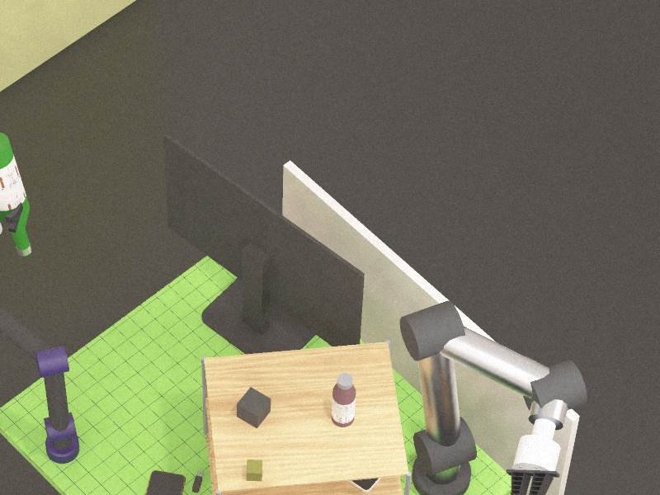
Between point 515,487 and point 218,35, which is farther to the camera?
point 218,35

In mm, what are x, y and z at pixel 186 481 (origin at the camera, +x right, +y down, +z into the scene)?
(-295, 480, 5336)

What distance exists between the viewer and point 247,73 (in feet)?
23.142

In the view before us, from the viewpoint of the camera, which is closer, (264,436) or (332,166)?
(264,436)

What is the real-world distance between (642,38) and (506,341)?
1.081 m

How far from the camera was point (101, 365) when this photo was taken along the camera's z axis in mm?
5490

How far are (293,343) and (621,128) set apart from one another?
1.772 metres

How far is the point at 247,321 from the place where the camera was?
553.3 centimetres

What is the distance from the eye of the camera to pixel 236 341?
552.1 cm

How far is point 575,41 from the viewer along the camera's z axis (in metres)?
7.147

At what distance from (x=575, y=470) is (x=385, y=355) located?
4.380ft

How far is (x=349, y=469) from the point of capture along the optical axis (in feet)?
16.486

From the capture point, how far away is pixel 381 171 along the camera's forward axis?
687.8cm

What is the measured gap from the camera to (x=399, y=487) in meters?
5.170

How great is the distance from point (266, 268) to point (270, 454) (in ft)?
1.537

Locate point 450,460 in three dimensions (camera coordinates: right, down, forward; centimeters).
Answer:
(24.0, 42.7, 521.1)

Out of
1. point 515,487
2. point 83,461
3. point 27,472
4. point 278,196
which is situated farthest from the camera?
point 278,196

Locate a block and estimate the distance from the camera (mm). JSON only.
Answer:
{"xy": [254, 470], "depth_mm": 4984}
